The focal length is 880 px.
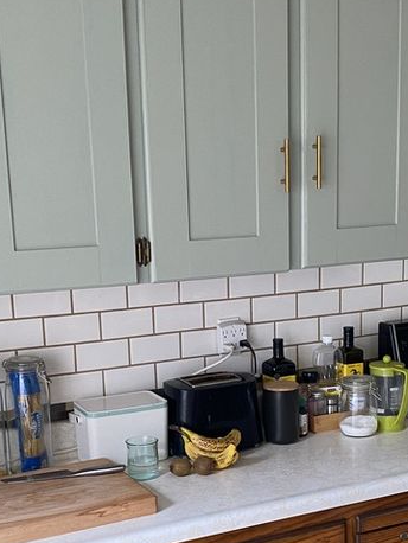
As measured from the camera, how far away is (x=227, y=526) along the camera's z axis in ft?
6.46

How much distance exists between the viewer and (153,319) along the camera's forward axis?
2.58m

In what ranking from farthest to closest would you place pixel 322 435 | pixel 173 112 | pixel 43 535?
pixel 322 435 > pixel 173 112 > pixel 43 535

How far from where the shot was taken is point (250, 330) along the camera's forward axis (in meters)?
2.73

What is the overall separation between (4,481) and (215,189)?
90 cm

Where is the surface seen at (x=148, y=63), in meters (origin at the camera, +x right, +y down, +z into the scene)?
(-0.13, -0.48, 2.15)

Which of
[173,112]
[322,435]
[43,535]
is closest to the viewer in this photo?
[43,535]

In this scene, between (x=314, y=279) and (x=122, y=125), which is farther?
(x=314, y=279)

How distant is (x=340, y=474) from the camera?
2.22 m

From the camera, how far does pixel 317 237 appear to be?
2.40 meters

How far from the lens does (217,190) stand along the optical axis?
2.26m

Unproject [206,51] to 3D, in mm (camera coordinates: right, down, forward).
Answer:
(8, -529, 2222)

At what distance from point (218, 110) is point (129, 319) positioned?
25.9 inches

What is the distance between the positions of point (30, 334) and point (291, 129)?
2.91ft

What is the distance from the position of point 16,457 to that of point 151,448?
1.22ft

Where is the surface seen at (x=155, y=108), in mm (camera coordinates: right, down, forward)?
(-114, -385, 2169)

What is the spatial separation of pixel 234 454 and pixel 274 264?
515mm

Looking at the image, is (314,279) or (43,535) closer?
(43,535)

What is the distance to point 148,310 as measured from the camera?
2568mm

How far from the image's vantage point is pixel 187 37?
7.20 ft

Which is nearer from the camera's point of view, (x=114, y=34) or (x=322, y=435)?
(x=114, y=34)

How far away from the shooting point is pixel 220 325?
2673mm

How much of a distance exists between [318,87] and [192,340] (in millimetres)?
808
